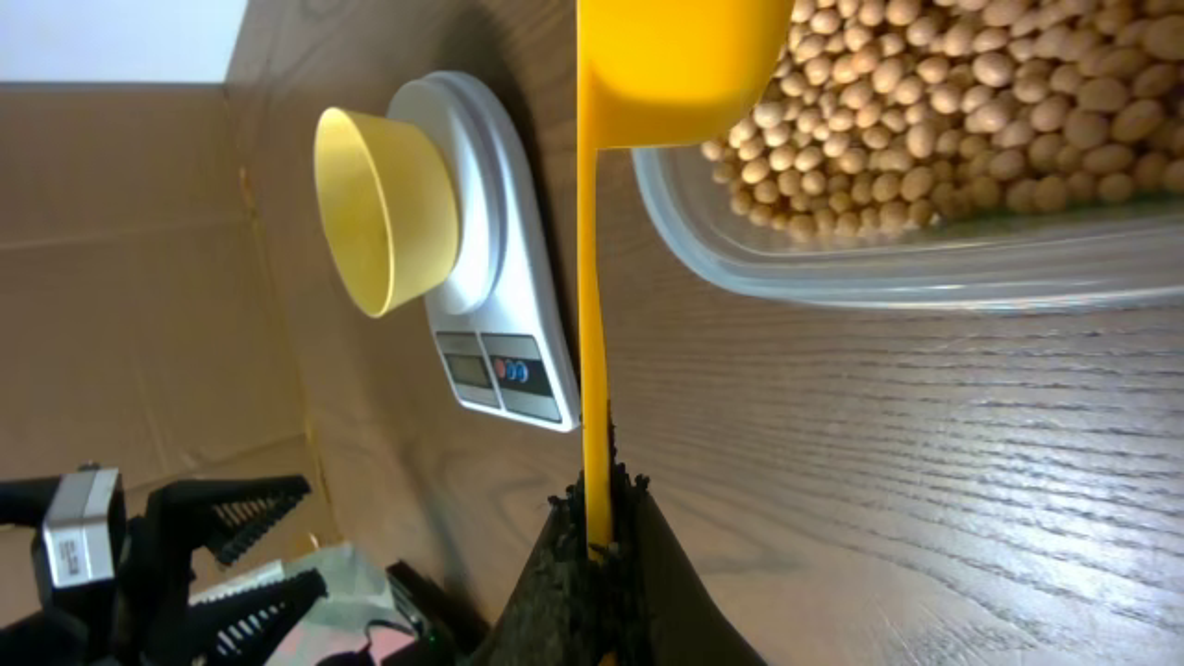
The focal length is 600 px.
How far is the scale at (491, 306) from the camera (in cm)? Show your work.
Real size ≈ 21.4 cm
Edge pixels: (441, 73), (517, 420)
Size in the image = √((517 - 441)² + (420 - 73)²) = 355 px
Depth = focal length · real size / size in the image = 600 · 21.4 / 355 = 36.2 cm
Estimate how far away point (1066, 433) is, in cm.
16.7
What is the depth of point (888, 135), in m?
0.142
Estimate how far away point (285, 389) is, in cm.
101.7
